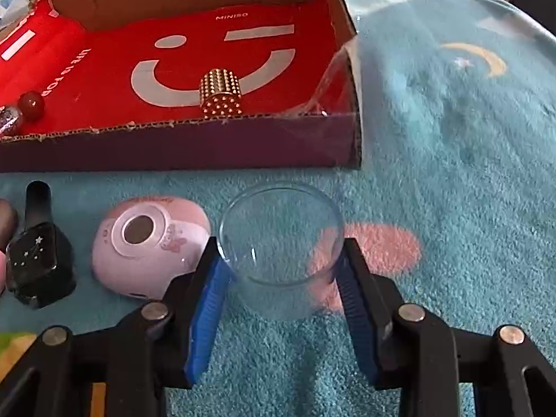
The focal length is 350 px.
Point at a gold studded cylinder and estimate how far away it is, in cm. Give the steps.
Position in the image: (219, 87)
Opposite edges: (200, 95), (241, 91)
Size in the image = √((241 - 200)² + (95 - 91)²) = 41 px
True size ≈ 2.4 cm
Depth = focal length × true size / size in the image = 350 × 2.4 / 41 = 20.5 cm
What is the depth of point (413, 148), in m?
0.177
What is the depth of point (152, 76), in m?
0.261
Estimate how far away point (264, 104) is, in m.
0.215
